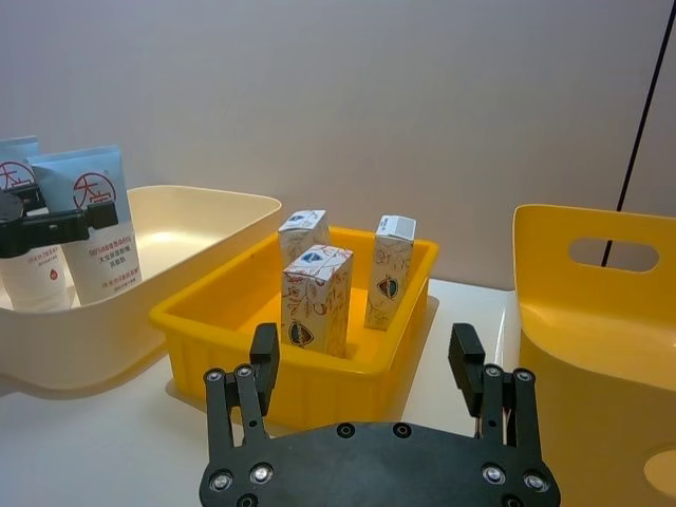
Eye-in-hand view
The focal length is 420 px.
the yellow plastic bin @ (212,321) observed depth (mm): 364
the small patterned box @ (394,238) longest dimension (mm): 110
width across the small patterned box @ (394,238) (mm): 32
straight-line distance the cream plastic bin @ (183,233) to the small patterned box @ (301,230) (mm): 326
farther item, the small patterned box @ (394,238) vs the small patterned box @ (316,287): small patterned box @ (394,238)
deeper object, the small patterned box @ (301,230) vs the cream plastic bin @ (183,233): cream plastic bin
